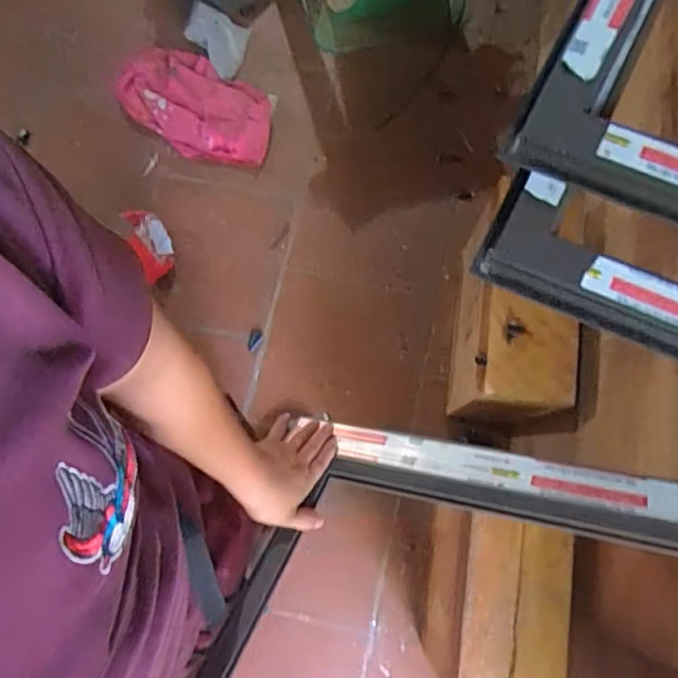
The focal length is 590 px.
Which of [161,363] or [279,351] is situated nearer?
[161,363]

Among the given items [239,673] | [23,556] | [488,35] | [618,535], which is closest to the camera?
[23,556]

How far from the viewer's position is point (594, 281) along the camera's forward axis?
648 millimetres

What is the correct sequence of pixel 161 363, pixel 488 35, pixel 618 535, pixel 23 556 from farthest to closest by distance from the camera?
pixel 488 35
pixel 618 535
pixel 161 363
pixel 23 556

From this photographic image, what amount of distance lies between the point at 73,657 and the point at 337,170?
1463 millimetres

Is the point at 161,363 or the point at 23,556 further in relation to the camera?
the point at 161,363

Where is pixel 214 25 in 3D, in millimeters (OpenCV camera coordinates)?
(-307, -773, 1451)

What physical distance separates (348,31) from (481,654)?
1.493 metres

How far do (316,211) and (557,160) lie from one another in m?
0.894

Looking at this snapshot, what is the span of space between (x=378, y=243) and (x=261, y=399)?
1.609ft

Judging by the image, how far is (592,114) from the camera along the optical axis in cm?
66.5

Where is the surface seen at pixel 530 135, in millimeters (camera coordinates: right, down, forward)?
(227, -240, 694)

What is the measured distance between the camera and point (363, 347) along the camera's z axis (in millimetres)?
1496

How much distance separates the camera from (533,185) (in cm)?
68.9

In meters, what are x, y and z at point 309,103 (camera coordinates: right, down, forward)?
(-0.082, -0.645, 1.614)

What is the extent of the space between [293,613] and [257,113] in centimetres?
123.4

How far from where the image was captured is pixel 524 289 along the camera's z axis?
699 millimetres

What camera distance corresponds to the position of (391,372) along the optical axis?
1.468m

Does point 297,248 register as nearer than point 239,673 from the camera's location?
No

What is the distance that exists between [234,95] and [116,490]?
1.454m

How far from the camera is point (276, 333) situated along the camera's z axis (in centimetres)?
150.2

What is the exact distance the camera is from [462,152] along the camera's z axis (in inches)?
64.14

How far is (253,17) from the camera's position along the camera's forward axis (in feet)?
5.165
